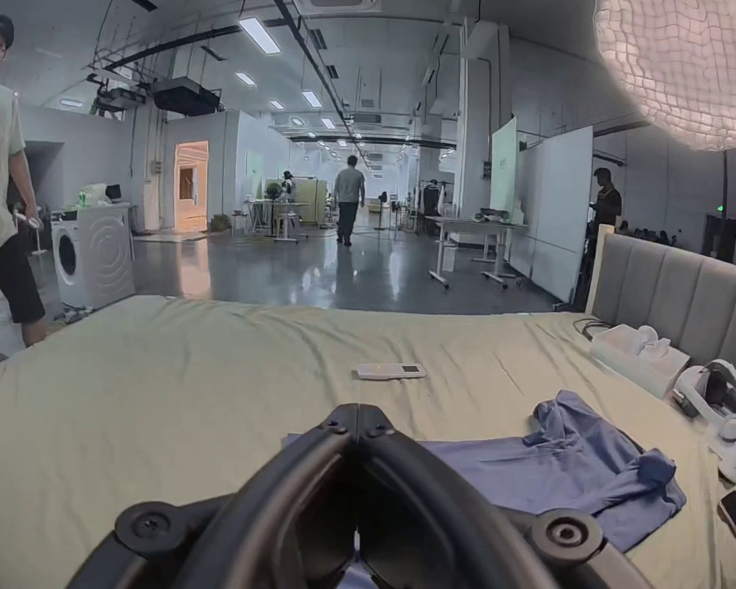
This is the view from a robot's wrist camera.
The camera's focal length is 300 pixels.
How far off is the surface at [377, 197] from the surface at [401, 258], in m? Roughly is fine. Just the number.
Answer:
2.76
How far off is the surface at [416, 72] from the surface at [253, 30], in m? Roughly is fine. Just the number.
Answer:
4.35
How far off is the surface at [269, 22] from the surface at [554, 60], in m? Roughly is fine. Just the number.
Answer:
6.12
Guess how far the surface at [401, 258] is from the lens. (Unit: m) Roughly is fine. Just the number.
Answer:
4.65
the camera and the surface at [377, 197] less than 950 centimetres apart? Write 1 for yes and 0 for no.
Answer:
1
